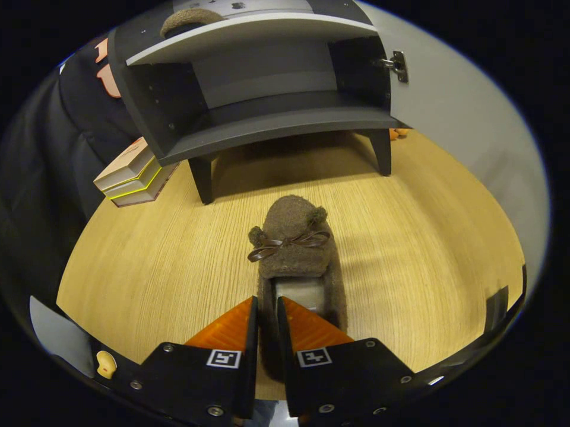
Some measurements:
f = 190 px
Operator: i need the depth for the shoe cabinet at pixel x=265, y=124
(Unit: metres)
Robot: Depth: 0.237 metres.
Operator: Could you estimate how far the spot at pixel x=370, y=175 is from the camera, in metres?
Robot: Maybe 0.327 metres.
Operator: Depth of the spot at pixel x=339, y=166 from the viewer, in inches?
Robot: Depth: 14.1 inches.
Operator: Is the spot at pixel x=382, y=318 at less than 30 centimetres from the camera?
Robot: yes
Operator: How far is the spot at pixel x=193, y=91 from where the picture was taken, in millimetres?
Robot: Looks like 329 millimetres.
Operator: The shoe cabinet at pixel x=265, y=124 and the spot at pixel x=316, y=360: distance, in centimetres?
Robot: My estimate is 27.7 centimetres.
